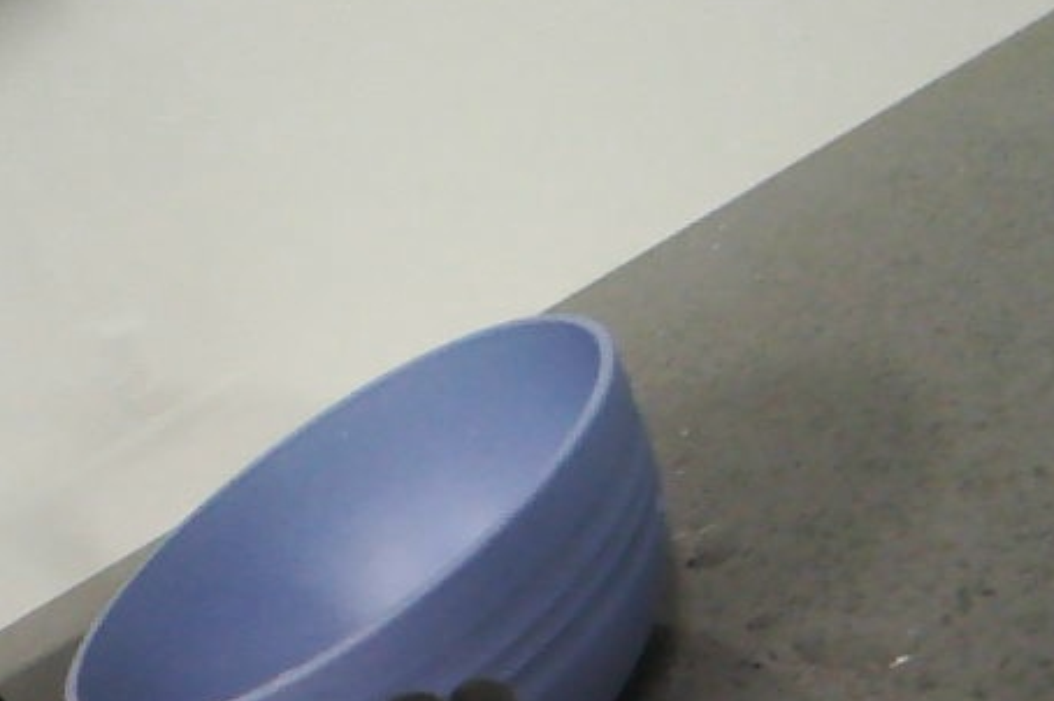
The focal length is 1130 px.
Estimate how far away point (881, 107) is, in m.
0.548
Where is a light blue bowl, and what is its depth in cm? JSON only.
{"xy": [421, 544], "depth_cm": 33.4}
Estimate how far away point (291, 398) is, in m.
0.602
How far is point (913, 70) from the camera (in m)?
0.541
